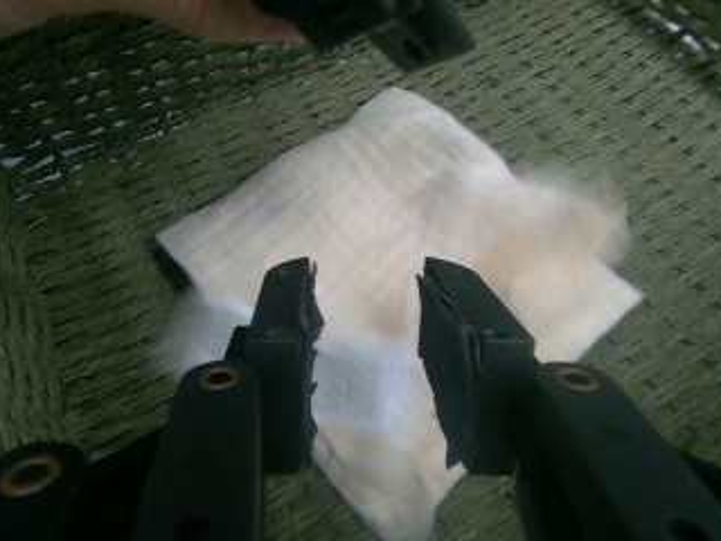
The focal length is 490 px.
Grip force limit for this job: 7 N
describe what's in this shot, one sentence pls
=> An open black gripper points at a rumpled off-white cloth on a green woven surface, with part of a hand and a dark object at the top edge.
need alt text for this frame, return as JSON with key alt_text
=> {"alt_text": "Black gripper jaws open over a pale cloth on a green woven surface"}
Need depth of point (50, 206) from the camera. No need to be exact.
=> The camera is 22 centimeters from point (50, 206).
Is the distance from the camera to point (463, 364) smaller than the distance from the camera to point (16, 145)?
=> Yes
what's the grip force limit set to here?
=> The grip force limit is 7 N.
Give me the depth of the cloth near (390, 226). No need to be exact.
=> The depth is 20 centimeters.
Distance of point (107, 181) from the lens? No need to be exact.
=> About 23 centimeters.
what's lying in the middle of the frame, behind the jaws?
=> a crumpled off-white cloth
